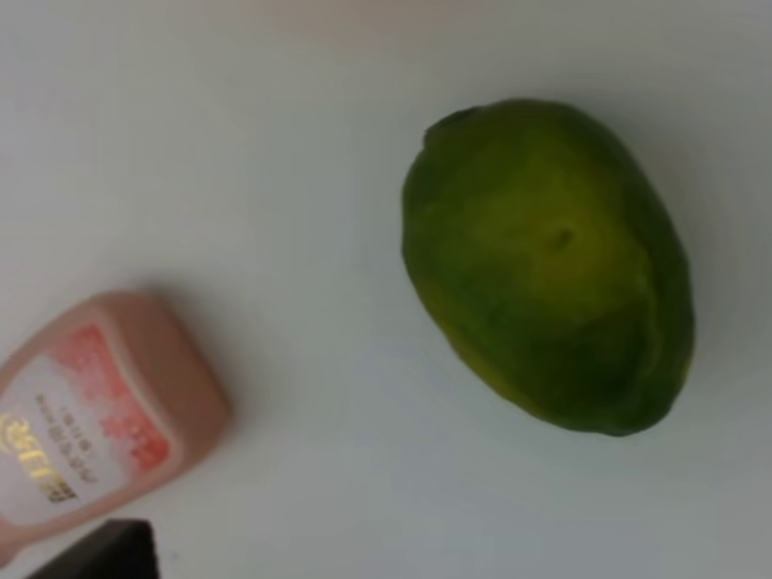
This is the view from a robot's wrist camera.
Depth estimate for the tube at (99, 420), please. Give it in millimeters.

232 millimeters

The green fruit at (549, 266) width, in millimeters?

59 millimeters

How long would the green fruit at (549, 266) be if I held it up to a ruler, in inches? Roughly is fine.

3 inches

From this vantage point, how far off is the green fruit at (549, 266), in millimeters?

184 millimeters

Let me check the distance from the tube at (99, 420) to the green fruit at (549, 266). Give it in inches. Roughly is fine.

5 inches

